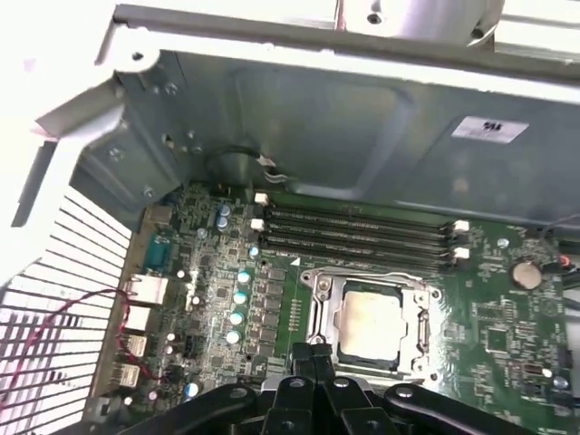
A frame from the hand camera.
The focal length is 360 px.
pixel column 221, row 38 camera depth:
14.0cm.
pixel column 516, row 331 distance to camera:
25.4cm.
estimated depth of pixel column 524, row 156:
19.3cm.
measured depth of pixel column 131, row 40:
14.0cm.
estimated depth of pixel column 236, row 18:
14.3cm.
pixel column 364, row 222/pixel column 186, row 419 farther from lens:
Pixel column 364, row 222.
pixel column 186, row 419 distance from pixel column 516, row 331:
24.8cm.
